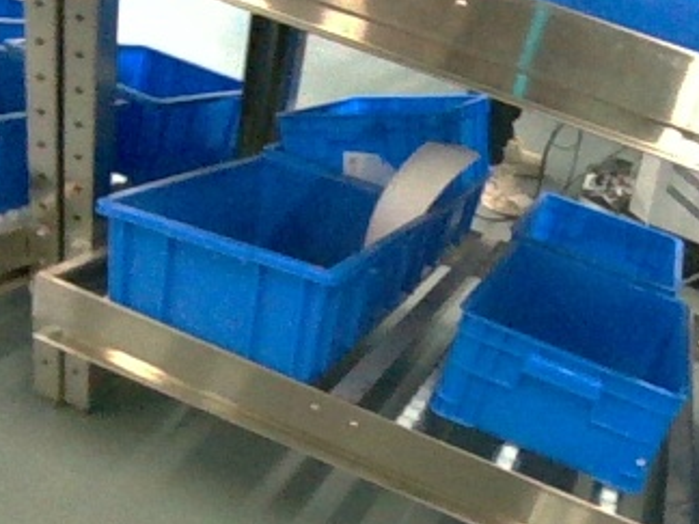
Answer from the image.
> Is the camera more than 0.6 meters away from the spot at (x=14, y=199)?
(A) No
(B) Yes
(B) Yes
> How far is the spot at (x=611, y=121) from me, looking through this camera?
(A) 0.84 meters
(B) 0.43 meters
(A) 0.84 meters
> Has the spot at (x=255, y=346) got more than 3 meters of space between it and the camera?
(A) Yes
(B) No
(B) No
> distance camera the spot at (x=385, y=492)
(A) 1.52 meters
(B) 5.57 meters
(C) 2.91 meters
(A) 1.52 meters
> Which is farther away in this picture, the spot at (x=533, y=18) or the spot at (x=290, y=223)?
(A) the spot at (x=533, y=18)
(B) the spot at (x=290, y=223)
(B) the spot at (x=290, y=223)
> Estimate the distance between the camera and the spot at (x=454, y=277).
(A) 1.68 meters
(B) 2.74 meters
(A) 1.68 meters
